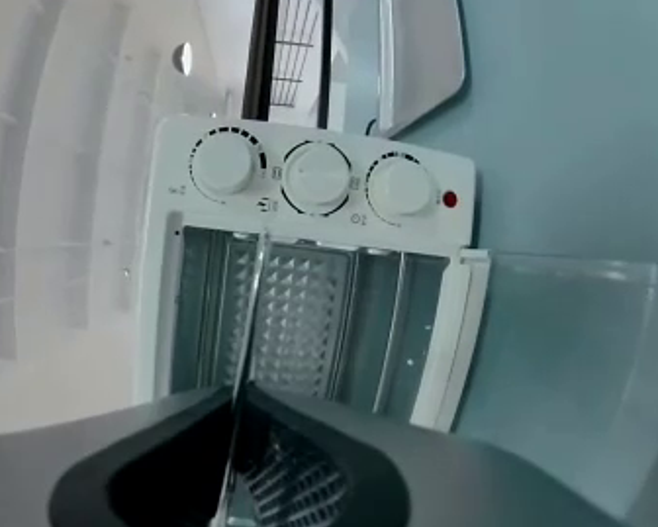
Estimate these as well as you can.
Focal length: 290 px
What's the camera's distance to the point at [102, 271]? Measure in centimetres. 365.3
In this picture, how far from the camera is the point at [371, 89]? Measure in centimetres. 53.0
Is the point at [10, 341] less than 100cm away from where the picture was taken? No
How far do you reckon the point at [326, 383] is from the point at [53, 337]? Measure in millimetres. 4209
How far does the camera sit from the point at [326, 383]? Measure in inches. 19.1
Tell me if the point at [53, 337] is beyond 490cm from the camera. No
